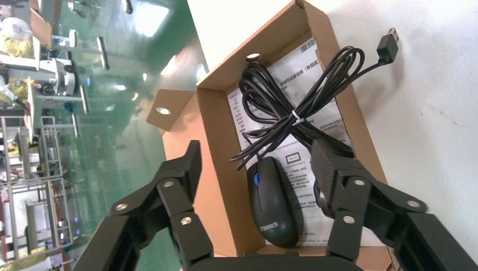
true width of the mouse (cm) = 5.7
length estimate for the mouse (cm) = 10.7
camera proximity the mouse vs the box = mouse
distance from the box at pixel (x=198, y=121) to the mouse at pixel (x=276, y=210) (cm) = 16.4
